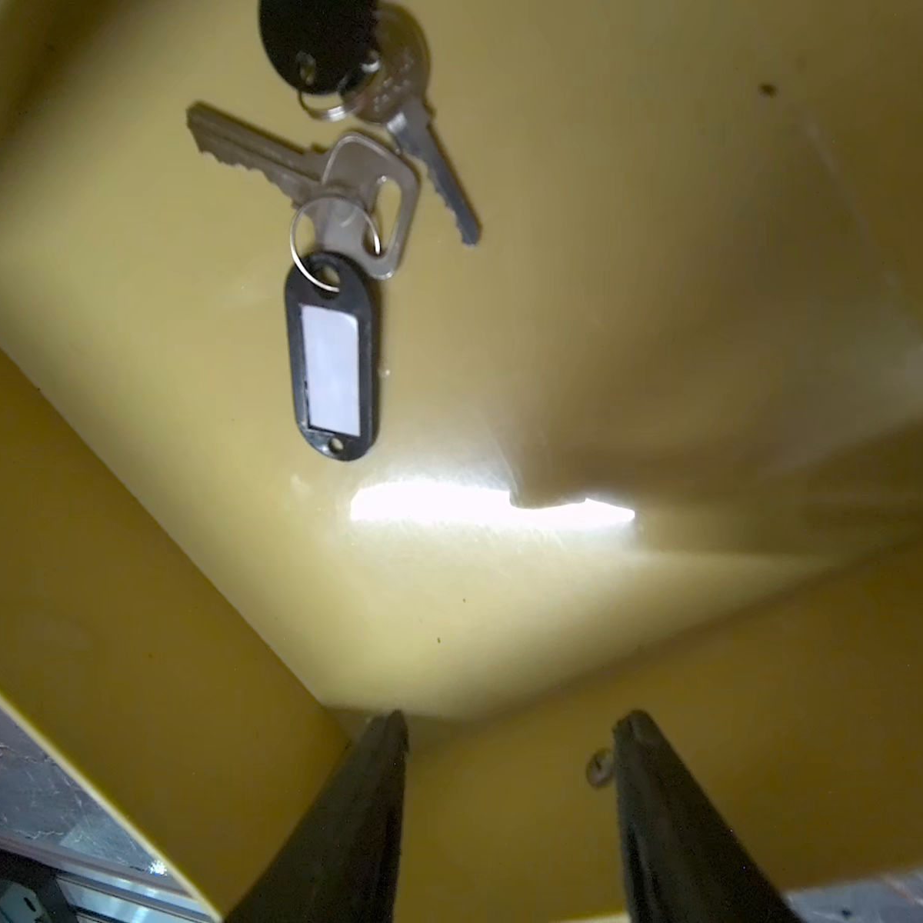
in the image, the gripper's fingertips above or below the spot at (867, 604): Below.
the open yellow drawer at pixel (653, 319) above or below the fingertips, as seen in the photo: Above.
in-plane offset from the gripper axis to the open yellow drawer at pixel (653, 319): 3.1 cm right, then 6.2 cm up.
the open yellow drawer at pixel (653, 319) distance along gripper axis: 4.7 cm.
